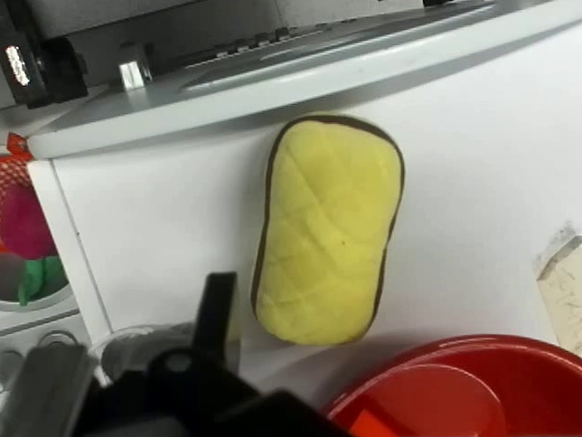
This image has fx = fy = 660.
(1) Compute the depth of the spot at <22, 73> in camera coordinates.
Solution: I'd say 32.8 cm.
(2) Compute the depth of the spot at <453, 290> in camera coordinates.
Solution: I'd say 30.0 cm.
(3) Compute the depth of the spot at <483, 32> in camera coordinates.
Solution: I'd say 22.1 cm.
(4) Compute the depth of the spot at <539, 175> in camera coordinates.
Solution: I'd say 29.1 cm.
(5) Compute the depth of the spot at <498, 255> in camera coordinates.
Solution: I'd say 29.9 cm.
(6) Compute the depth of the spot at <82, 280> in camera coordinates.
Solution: I'd say 27.2 cm.
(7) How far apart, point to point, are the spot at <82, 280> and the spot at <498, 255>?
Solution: 18.1 cm
